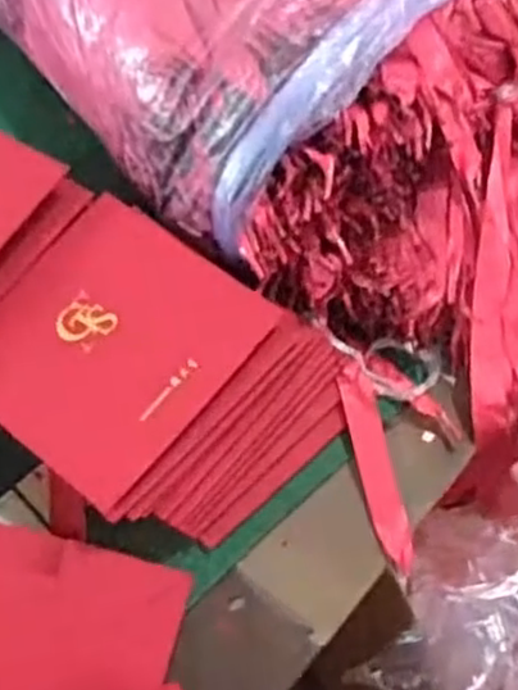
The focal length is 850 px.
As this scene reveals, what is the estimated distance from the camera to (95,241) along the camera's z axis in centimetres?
50.4

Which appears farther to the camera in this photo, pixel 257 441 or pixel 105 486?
pixel 257 441

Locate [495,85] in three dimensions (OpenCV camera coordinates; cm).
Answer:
(14.7, -16.0, 52.2)

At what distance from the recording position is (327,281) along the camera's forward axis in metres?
0.502

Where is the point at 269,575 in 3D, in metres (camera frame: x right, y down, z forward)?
(0.007, 0.129, 0.475)

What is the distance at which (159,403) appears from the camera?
45.4cm

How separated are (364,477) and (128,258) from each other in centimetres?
18.5

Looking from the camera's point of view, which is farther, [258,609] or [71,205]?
[71,205]

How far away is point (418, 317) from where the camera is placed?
497 millimetres

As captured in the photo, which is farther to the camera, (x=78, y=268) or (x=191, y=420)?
(x=78, y=268)

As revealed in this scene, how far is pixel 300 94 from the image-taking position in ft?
1.541

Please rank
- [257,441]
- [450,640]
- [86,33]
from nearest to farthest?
[257,441] → [86,33] → [450,640]

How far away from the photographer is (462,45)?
50.4 cm

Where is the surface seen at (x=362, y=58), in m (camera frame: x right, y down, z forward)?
(0.058, -0.159, 0.477)

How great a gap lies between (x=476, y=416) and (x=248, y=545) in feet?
0.505

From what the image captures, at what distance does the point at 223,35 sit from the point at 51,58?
0.431 feet

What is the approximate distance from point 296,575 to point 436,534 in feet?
1.185

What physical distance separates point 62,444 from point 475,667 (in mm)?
385

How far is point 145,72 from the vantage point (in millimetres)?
510

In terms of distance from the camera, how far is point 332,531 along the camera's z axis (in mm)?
484

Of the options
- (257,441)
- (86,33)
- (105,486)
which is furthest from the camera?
(86,33)

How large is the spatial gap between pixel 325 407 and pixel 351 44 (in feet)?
0.671

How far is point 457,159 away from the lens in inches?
19.21
